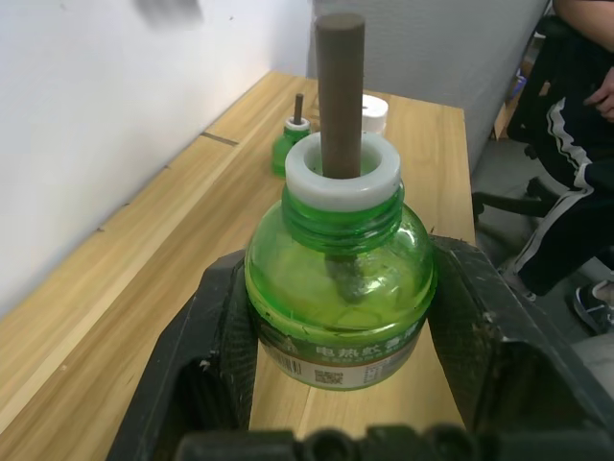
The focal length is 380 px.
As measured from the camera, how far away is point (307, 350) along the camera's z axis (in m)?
0.074

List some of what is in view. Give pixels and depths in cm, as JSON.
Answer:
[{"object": "matt brown wick", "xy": [340, 91], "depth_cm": 5.9}, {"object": "smooth white plastic collar", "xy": [342, 194], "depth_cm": 6.3}, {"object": "bottle", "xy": [340, 288], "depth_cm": 7.0}]

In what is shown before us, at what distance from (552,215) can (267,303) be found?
3.338 ft

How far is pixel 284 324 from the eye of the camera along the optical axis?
73mm

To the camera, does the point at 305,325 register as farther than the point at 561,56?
No

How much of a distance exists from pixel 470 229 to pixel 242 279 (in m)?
0.304

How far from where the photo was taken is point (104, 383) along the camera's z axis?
0.226 metres

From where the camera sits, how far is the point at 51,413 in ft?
0.698

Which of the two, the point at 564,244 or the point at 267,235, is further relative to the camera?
the point at 564,244

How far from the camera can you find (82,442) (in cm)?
20.3

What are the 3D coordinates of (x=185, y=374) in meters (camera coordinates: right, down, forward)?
(-0.019, 0.023, 0.059)

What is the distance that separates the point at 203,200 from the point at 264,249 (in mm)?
289

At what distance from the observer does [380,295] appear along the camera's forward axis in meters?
0.071

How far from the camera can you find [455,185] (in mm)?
379

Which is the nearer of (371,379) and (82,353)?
(371,379)

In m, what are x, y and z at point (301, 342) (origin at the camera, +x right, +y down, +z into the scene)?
(-0.001, 0.022, 0.073)

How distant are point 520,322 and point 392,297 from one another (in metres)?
0.021

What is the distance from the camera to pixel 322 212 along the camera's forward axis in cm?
6.5
